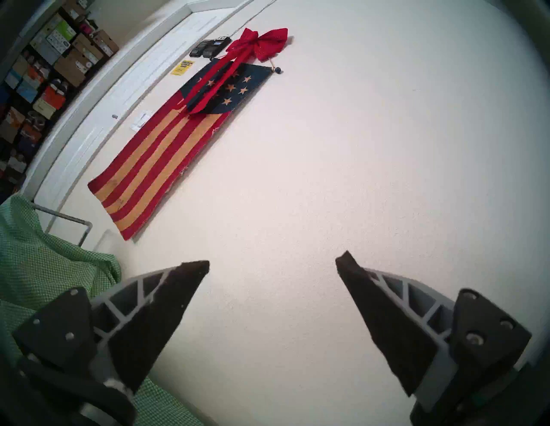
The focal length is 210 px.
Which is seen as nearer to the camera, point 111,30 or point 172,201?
point 172,201

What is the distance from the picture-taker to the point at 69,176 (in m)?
1.040

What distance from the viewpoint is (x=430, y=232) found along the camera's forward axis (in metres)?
0.371

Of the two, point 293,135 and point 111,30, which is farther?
point 111,30

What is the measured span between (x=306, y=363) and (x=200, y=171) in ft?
1.751

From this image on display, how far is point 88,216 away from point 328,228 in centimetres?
83.7

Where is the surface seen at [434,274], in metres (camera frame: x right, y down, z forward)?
(0.297, 0.122, 0.342)

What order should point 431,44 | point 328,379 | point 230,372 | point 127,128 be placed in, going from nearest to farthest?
1. point 328,379
2. point 230,372
3. point 431,44
4. point 127,128

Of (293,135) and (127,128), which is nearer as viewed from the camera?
(293,135)

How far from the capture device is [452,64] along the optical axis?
1.635 feet

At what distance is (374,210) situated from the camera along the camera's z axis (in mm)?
418

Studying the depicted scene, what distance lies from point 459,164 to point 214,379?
0.692 metres

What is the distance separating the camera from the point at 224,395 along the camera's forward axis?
360 mm

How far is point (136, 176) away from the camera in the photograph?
26.22 inches

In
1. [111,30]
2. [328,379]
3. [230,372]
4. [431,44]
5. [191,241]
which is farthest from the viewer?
[111,30]

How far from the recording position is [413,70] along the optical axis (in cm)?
52.5

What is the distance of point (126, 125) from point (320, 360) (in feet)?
3.536

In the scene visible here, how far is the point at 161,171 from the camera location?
2.086 feet

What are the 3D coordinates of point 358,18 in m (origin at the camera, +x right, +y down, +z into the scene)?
(0.343, -0.754, 0.691)

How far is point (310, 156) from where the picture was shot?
1.673ft

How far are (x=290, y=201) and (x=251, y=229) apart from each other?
0.112 m

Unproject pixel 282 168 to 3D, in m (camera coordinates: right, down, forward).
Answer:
(0.026, -0.101, 0.520)

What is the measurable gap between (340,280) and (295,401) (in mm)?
240
